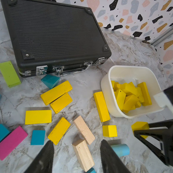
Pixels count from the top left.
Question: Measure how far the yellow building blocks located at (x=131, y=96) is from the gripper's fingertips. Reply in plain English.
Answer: The yellow building blocks located at (x=131, y=96) is located 28.8 centimeters from the end effector's fingertips.

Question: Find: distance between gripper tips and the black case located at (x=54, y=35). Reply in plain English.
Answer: From the end effector fingertips to the black case located at (x=54, y=35) it is 26.9 centimeters.

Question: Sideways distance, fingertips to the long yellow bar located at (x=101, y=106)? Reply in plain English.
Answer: Measured sideways from the fingers, the position of the long yellow bar located at (x=101, y=106) is 7.9 centimeters to the right.

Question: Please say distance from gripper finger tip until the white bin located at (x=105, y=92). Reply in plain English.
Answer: The white bin located at (x=105, y=92) is located 24.2 centimeters from the end effector's fingertips.

